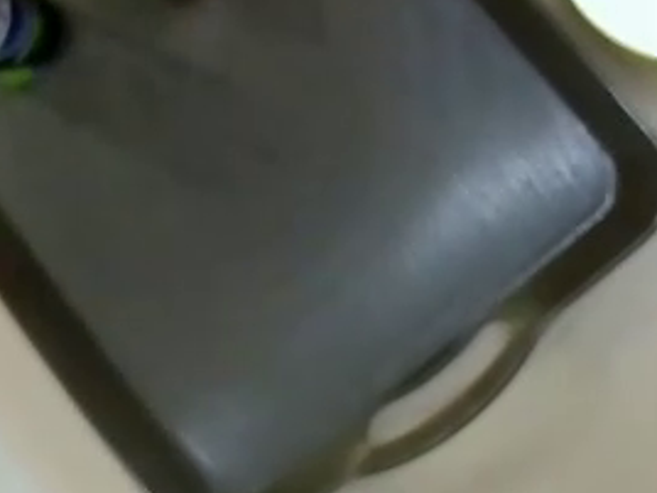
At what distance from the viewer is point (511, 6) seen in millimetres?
368

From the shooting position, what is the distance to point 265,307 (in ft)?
1.329

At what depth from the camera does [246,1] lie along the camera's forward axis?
40.7 centimetres

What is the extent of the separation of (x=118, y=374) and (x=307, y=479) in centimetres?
10.7

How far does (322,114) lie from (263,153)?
33 mm

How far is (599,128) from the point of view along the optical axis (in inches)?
14.40

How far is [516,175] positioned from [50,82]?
0.768ft

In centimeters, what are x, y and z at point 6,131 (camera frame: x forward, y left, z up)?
(43.8, 16.7, 6.0)

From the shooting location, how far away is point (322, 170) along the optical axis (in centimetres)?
39.9

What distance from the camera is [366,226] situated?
0.394m

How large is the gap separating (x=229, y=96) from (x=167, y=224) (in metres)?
0.067

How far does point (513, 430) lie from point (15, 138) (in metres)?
0.285

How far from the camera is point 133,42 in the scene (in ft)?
1.382

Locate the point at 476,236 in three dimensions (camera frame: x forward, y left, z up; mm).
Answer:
(382, -64, 5)

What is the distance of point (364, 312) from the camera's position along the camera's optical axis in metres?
0.394

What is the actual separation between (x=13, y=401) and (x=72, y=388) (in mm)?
44

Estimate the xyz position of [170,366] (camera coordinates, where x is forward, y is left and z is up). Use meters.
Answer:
(0.417, 0.076, -0.057)

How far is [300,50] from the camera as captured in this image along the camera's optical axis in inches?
15.79
